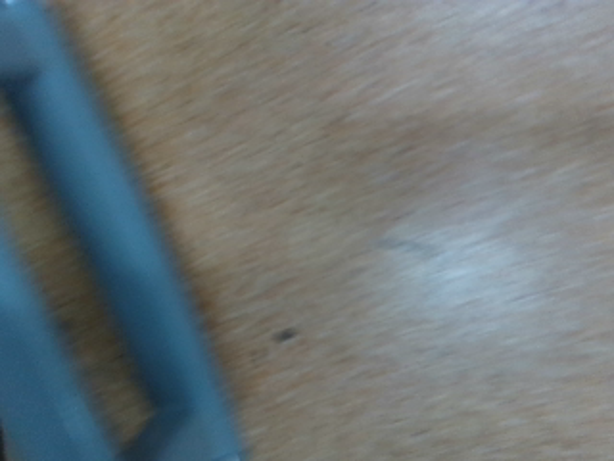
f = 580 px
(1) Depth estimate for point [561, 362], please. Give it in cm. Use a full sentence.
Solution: Point [561, 362] sits 15.5 cm from the camera.
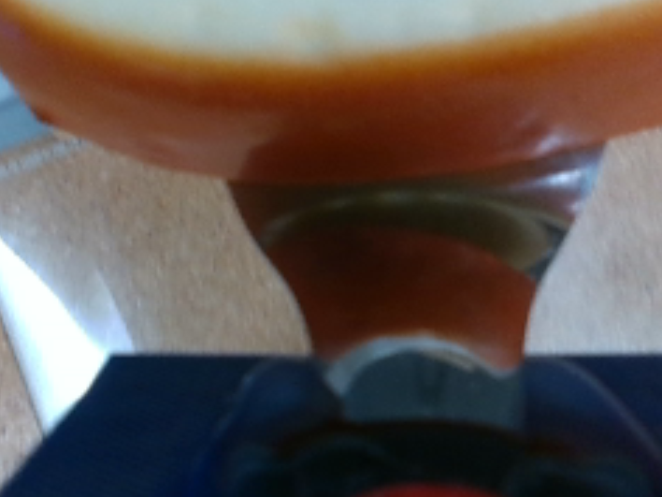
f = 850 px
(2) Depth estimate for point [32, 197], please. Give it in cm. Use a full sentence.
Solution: Point [32, 197] sits 28.6 cm from the camera.
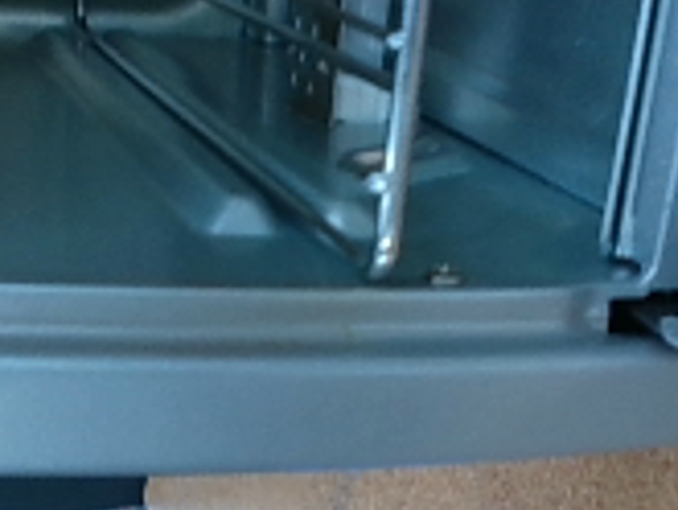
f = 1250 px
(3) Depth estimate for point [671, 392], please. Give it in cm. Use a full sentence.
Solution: Point [671, 392] sits 20.0 cm from the camera.
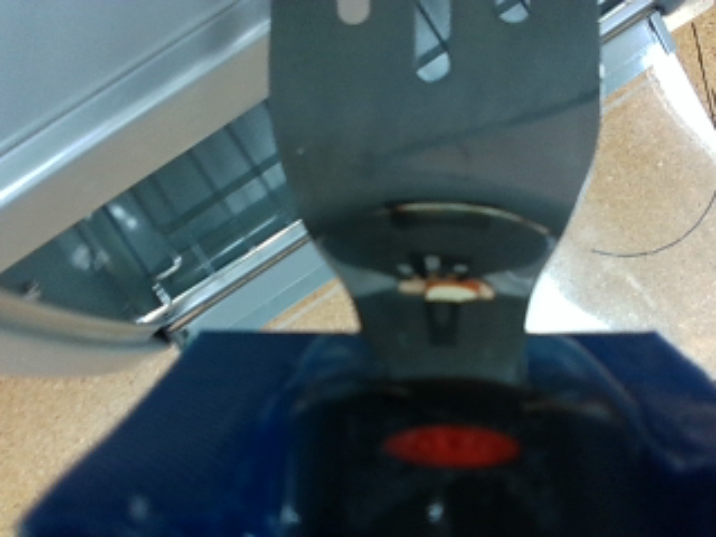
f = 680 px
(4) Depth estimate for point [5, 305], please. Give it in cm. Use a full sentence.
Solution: Point [5, 305] sits 19.5 cm from the camera.
